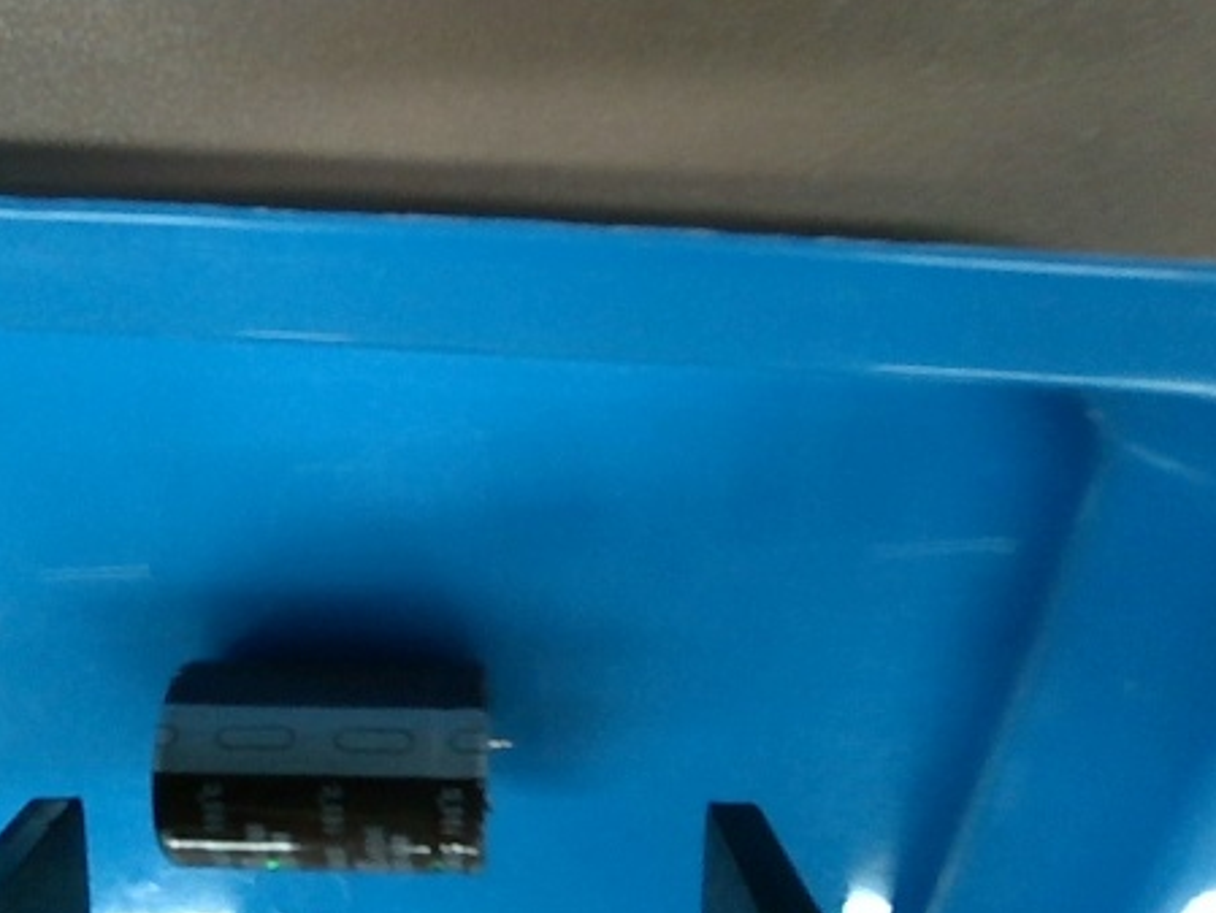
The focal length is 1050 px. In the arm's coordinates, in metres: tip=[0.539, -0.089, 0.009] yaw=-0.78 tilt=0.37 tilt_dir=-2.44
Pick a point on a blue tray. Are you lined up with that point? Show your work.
Blue tray: at (399, 288)
Going straight down, the gripper lands at: (403, 783)
Gap right in the image ~ 0.006 m
Gap up in the image ~ 0.098 m
Image right, in the arm's axes = (cos(yaw), sin(yaw)) = (cos(-0.78), sin(-0.78)) = (0.711, -0.703)
Image up, in the arm's axes = (-sin(yaw), cos(yaw)) = (0.703, 0.711)
Move = gap right * image right + gap up * image up = 0.006 * (0.711, -0.703) + 0.098 * (0.703, 0.711) = (0.073, 0.065) m
Goal = tip + move = (0.539, -0.089) + (0.073, 0.065) = (0.612, -0.024) m
Distance to move = sqrt(0.073**2 + 0.065**2) = 0.098 m
Lined up (within 0.02 m)? 0.098 >= 0.02, so no
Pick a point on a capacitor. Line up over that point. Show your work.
Capacitor: at (326, 773)
Going straight down, the gripper lands at: (403, 783)
Gap right in the image ~ -0.007 m
Gap up in the image ~ 0.027 m
Image right, in the arm's axes = (cos(yaw), sin(yaw)) = (cos(-0.78), sin(-0.78)) = (0.711, -0.703)
Image up, in the arm's axes = (-sin(yaw), cos(yaw)) = (0.703, 0.711)
Move = gap right * image right + gap up * image up = -0.007 * (0.711, -0.703) + 0.027 * (0.703, 0.711) = (0.014, 0.024) m
Goal = tip + move = (0.539, -0.089) + (0.014, 0.024) = (0.553, -0.065) m
Distance to move = sqrt(0.014**2 + 0.024**2) = 0.028 m
Lined up before the move (within 0.02 m)? 0.028 >= 0.02, so no
